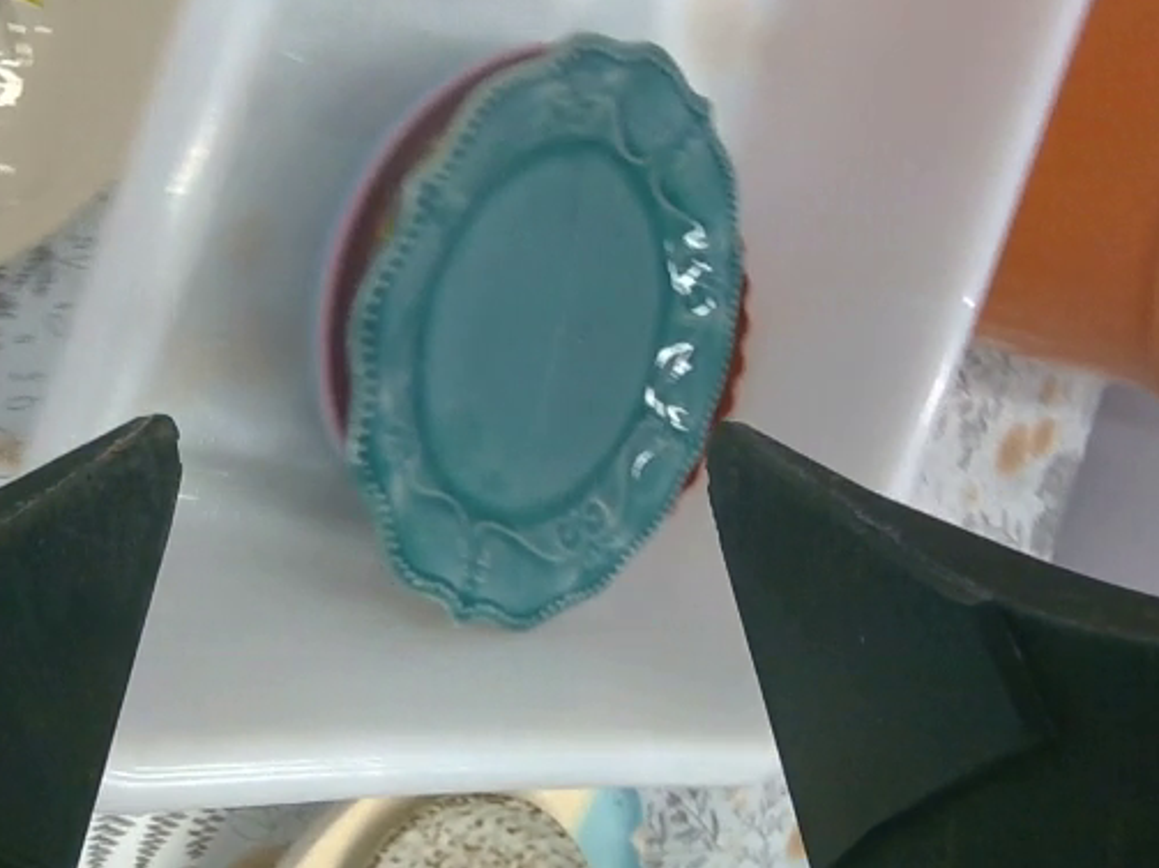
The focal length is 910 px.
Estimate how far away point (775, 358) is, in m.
0.424
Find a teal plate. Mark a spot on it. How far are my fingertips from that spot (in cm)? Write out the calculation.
Where the fingertips would meet: at (441, 442), depth ≈ 14.9 cm
Teal plate: at (547, 307), depth ≈ 31.2 cm
Forward = object depth - fingertip depth = 31.2 - 14.9 = 16.3 cm
Right of the fingertips ≈ 3.5 cm
Down from the fingertips ≈ -2.7 cm
Distance = √(forward² + right² + down²) = √(16.3² + 3.5² + (-2.7)²) = 16.9 cm
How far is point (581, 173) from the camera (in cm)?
30.7
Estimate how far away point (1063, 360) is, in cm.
41.6
